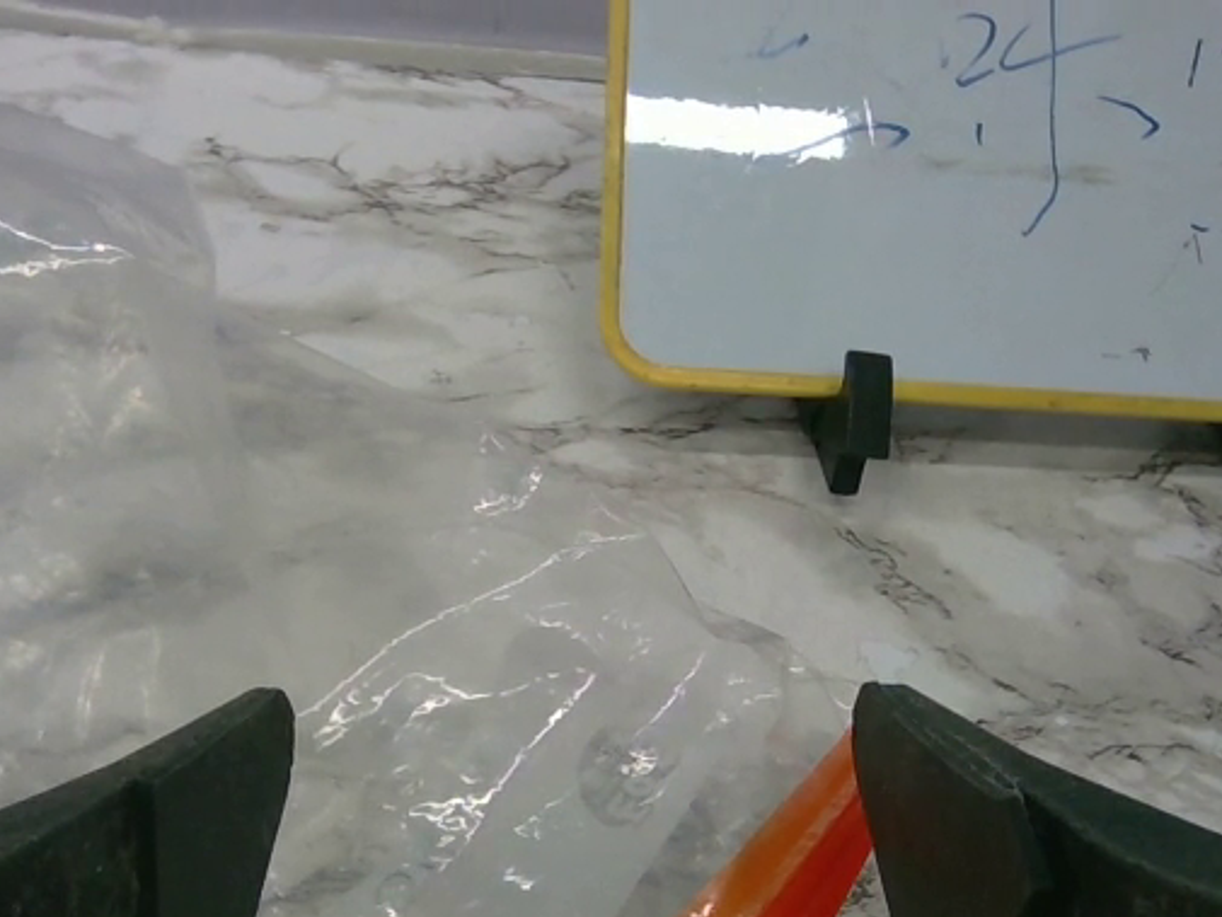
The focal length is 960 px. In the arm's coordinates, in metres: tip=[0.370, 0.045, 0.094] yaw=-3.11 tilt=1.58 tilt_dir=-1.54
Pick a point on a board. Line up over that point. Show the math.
Board: at (1107, 206)
Where the gripper would land: (553, 901)
Gap right in the image ≈ 0.166 m
Gap up in the image ≈ 0.197 m
Image right, in the arm's axes = (cos(yaw), sin(yaw)) = (cos(-3.11), sin(-3.11)) = (-1.000, -0.032)
Image up, in the arm's axes = (-sin(yaw), cos(yaw)) = (0.032, -1.000)
Move = gap right × image right + gap up × image up = 0.166 × (-1.000, -0.032) + 0.197 × (0.032, -1.000) = (-0.160, -0.202) m
Target = tip + move = (0.370, 0.045) + (-0.160, -0.202) = (0.210, -0.157) m
Length of the move = √((-0.160)² + (-0.202)²) = 0.258 m
Lined up before the move (within 0.02 m)? 0.258 ≥ 0.02, so no
